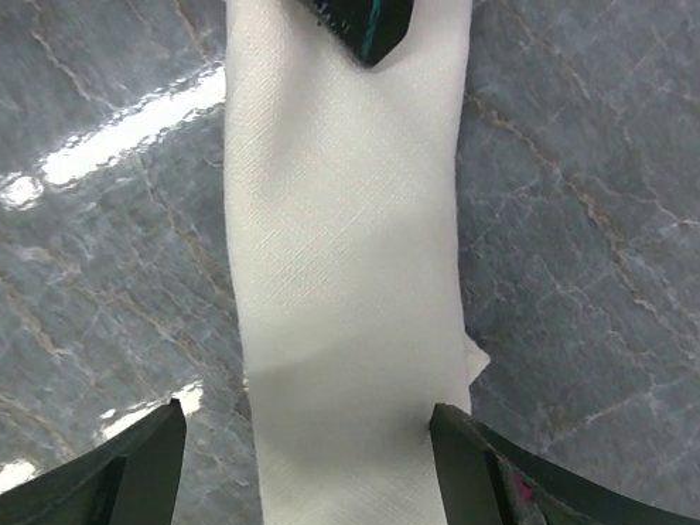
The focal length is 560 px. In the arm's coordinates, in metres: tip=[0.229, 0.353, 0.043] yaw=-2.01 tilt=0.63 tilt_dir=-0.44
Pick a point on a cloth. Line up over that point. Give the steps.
Cloth: pixel (340, 149)
Where the gripper would land: (307, 404)
Offset right in the picture ≈ 0.008 m
Offset up in the picture ≈ 0.069 m
Picture right, in the arm's axes = (cos(yaw), sin(yaw)) = (cos(-2.01), sin(-2.01)) = (-0.425, -0.905)
Picture up, in the arm's axes = (-sin(yaw), cos(yaw)) = (0.905, -0.425)
Move = offset right · picture right + offset up · picture up = 0.008 · (-0.425, -0.905) + 0.069 · (0.905, -0.425) = (0.059, -0.037) m
New position = tip + move = (0.229, 0.353) + (0.059, -0.037) = (0.288, 0.316) m
Distance to move = √(0.059² + (-0.037)²) = 0.070 m
Lined up already (within 0.02 m)? 0.070 ≥ 0.02, so no
